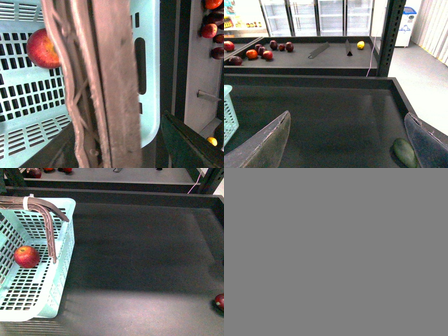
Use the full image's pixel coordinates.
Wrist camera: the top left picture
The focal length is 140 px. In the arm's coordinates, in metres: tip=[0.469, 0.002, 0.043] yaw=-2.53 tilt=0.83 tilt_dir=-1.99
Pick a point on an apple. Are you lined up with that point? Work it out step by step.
Apple: at (43, 49)
Spot straight below the gripper: (28, 80)
Offset right in the picture ≈ 0.011 m
Offset up in the picture ≈ 0.061 m
Picture right, in the arm's axes = (cos(yaw), sin(yaw)) = (cos(-2.53), sin(-2.53)) = (-0.819, -0.574)
Picture up, in the arm's axes = (-sin(yaw), cos(yaw)) = (0.574, -0.819)
Move = offset right × picture right + offset up × picture up = 0.011 × (-0.819, -0.574) + 0.061 × (0.574, -0.819) = (0.026, -0.056) m
New position = tip + move = (0.469, 0.002) + (0.026, -0.056) = (0.495, -0.054) m
Distance to move = √(0.026² + (-0.056)²) = 0.062 m
Lined up (within 0.02 m)? 0.062 ≥ 0.02, so no
